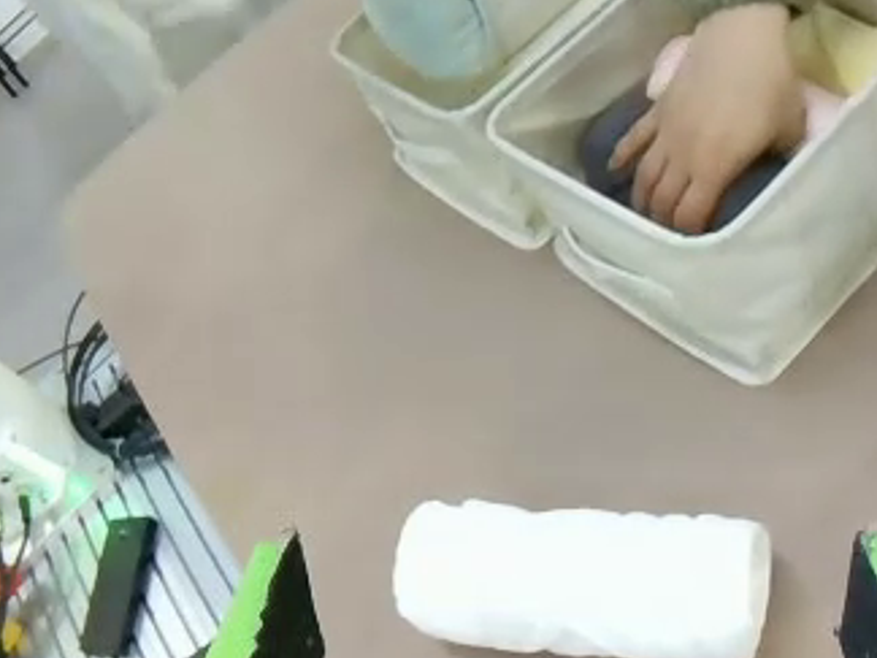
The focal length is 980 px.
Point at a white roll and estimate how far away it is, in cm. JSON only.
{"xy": [661, 594], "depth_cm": 47.5}
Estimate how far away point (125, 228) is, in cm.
100.6
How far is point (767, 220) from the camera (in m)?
0.53
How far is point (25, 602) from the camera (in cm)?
92.8
